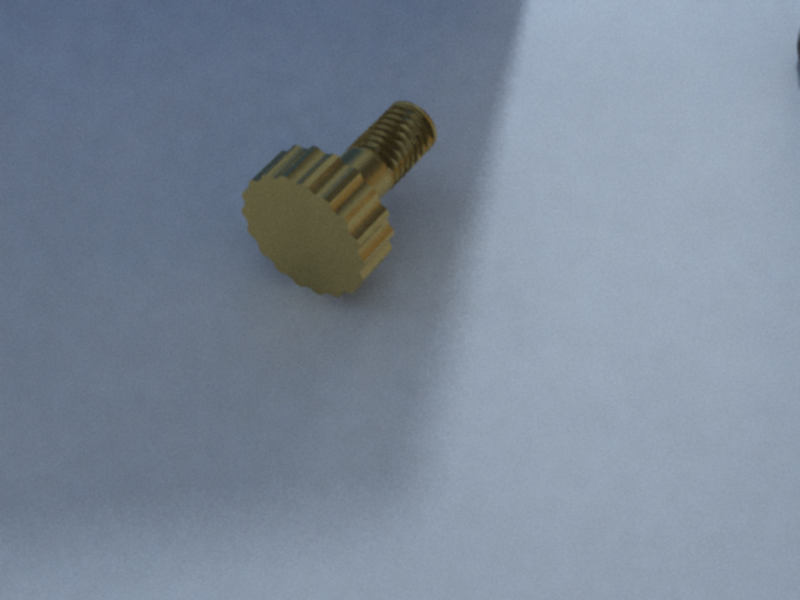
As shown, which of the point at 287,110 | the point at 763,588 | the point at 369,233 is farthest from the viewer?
the point at 287,110

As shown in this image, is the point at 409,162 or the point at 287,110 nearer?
the point at 409,162

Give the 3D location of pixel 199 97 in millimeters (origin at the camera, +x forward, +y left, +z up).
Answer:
(534, 58, 59)

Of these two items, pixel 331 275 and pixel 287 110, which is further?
pixel 287 110

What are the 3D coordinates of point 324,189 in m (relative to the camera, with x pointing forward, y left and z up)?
(0.453, 0.019, 0.027)

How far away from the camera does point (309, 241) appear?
465mm

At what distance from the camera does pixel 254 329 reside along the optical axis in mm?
470

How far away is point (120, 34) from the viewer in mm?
555

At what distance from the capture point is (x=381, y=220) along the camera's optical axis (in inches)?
18.09

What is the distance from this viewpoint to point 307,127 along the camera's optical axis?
524 mm

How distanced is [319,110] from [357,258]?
84 mm

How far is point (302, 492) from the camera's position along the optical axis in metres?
0.434

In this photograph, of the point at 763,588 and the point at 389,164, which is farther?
the point at 389,164

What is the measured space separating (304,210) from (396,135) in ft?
0.131

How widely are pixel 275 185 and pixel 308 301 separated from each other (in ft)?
0.115

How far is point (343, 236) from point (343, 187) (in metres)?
0.012

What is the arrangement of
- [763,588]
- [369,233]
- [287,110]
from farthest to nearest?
[287,110], [369,233], [763,588]

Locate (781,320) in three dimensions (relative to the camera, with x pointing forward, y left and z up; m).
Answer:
(0.469, -0.097, -0.005)

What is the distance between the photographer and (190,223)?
1.633 feet

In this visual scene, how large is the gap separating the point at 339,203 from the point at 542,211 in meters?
0.070

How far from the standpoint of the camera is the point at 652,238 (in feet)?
1.608

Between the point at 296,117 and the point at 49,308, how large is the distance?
96 millimetres

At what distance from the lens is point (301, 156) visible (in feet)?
1.506
